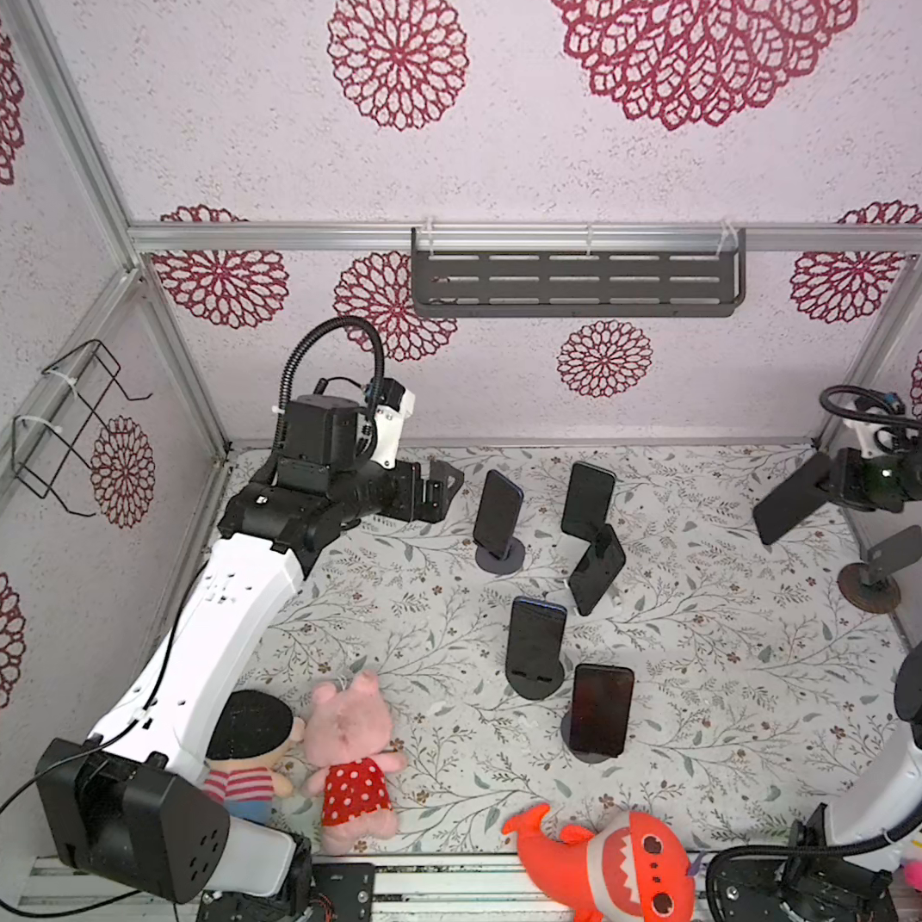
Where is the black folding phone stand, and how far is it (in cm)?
(589, 578), 110.4 cm
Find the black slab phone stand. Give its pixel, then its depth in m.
(531, 671), 0.889 m
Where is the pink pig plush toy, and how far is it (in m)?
(349, 721), 0.817 m
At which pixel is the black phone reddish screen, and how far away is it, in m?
(602, 701), 0.790 m
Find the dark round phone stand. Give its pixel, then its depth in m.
(592, 758), 0.846 m
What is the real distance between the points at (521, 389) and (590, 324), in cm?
18.3
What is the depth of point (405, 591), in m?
1.029
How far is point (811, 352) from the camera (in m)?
1.137
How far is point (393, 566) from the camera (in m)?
1.060
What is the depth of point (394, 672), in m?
0.943
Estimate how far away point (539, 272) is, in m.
0.957
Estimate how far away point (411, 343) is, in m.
1.120
